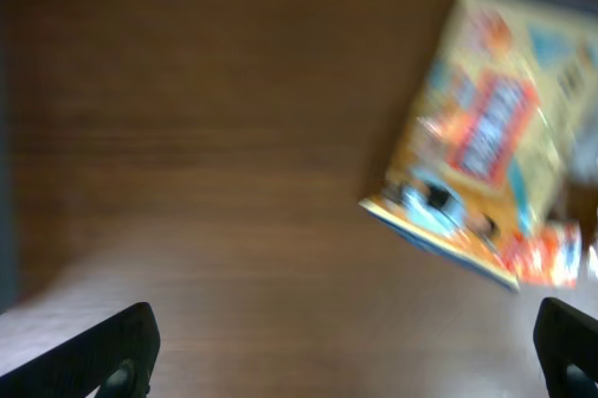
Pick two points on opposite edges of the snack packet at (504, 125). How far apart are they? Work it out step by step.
Physical span ≈ 12.9 cm
Edge pixels: (423, 89), (570, 155)
Apparent span = √((570 - 423)² + (155 - 89)²) = 161 px
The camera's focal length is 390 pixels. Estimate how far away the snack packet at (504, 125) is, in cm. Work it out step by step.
Depth = focal length × physical span / apparent span = 390 × 12.9 / 161 = 31.2 cm
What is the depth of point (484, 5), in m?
0.310
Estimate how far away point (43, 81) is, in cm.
32.3
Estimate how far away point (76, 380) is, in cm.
6.8
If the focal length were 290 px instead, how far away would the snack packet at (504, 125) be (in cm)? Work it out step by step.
Depth = focal length × physical span / apparent span = 290 × 12.9 / 161 = 23.2 cm
